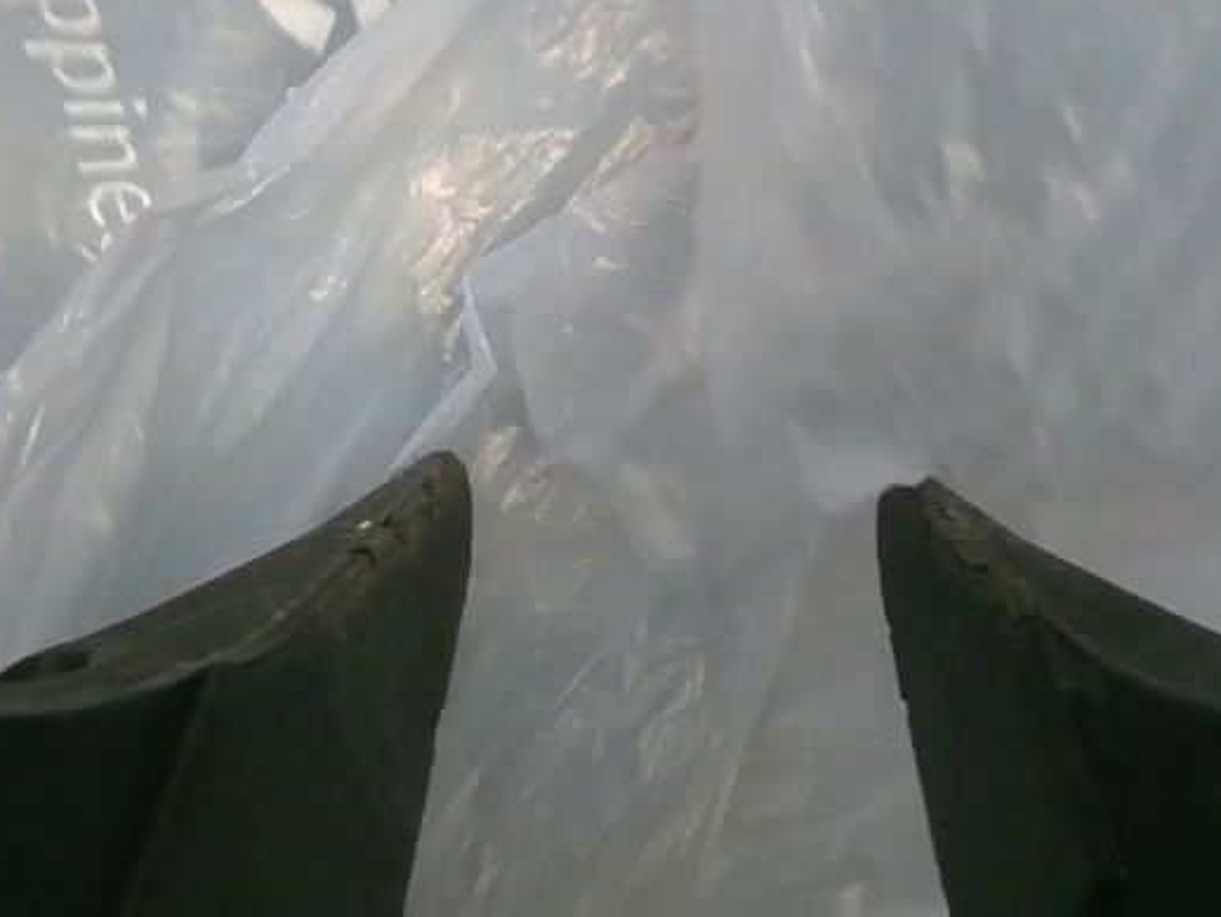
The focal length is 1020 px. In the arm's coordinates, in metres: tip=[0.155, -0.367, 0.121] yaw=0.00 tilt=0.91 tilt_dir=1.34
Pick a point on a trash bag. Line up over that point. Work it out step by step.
Trash bag: at (1118, 140)
Going straight down, the gripper lands at: (647, 472)
Error right in the image ≈ 0.082 m
Error up in the image ≈ 0.056 m
Image right, in the arm's axes = (cos(yaw), sin(yaw)) = (cos(0.00), sin(0.00)) = (1.000, 0.000)
Image up, in the arm's axes = (-sin(yaw), cos(yaw)) = (0.000, 1.000)
Move = error right · image right + error up · image up = 0.082 · (1.000, 0.000) + 0.056 · (0.000, 1.000) = (0.082, 0.056) m
New position = tip + move = (0.155, -0.367) + (0.082, 0.056) = (0.237, -0.311) m
Length of the move = √(0.082² + 0.056²) = 0.099 m
Lined up already (within 0.02 m)? 0.099 ≥ 0.02, so no
